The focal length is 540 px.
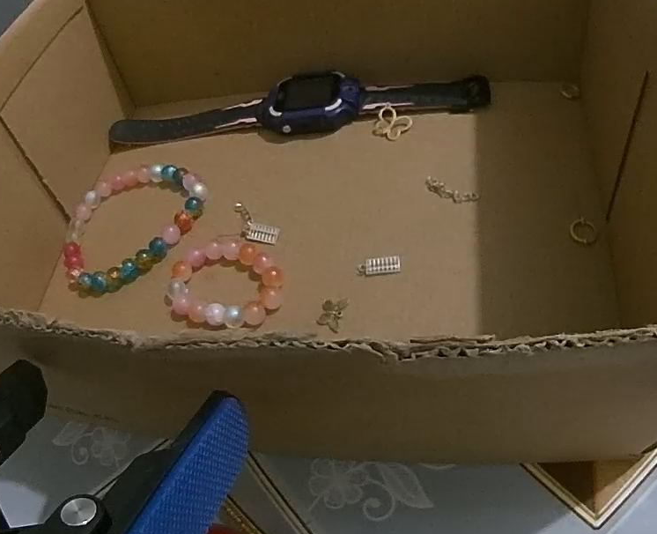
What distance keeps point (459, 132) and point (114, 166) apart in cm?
19.6

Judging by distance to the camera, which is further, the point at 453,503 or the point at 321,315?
the point at 321,315

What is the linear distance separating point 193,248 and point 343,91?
107 millimetres

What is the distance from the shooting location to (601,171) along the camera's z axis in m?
0.203

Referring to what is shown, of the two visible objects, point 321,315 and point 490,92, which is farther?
point 490,92

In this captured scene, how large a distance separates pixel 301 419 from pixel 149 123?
23.0 centimetres

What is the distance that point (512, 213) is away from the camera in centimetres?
21.2

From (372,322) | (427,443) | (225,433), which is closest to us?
(225,433)

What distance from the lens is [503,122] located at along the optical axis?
0.248 metres

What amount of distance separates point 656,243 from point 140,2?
0.274 metres

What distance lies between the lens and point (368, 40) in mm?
259

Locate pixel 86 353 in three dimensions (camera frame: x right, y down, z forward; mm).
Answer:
(-58, 20, 119)

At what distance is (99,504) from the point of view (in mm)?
75

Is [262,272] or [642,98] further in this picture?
[262,272]

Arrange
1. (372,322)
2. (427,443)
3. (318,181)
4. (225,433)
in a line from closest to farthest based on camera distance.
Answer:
1. (225,433)
2. (427,443)
3. (372,322)
4. (318,181)

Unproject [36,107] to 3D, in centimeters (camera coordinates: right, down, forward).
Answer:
(-15.6, -7.8, 24.3)

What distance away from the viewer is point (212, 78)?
294mm

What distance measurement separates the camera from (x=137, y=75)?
0.983 feet

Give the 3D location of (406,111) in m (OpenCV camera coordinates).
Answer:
(0.038, -0.079, 0.267)

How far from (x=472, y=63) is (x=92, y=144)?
21.6 centimetres

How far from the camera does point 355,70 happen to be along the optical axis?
273mm

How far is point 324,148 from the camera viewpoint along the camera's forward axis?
26.5 cm
